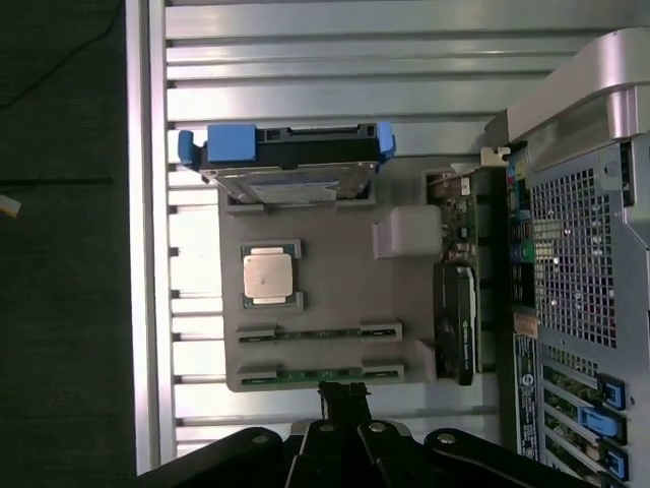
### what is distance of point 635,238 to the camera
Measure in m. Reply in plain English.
The camera is separated from point 635,238 by 0.216m.

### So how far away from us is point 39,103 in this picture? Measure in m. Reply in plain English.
The estimated depth of point 39,103 from the camera is 1.245m.

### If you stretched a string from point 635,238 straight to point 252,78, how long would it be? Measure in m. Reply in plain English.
The distance from point 635,238 to point 252,78 is 0.331m.

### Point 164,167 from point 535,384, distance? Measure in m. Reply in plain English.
From point 164,167 to point 535,384 it is 0.397m.

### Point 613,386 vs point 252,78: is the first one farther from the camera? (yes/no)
no

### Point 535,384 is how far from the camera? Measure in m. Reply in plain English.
The distance between the lens and point 535,384 is 0.357m.

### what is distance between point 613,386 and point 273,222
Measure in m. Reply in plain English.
The direct distance between point 613,386 and point 273,222 works out to 0.277m.

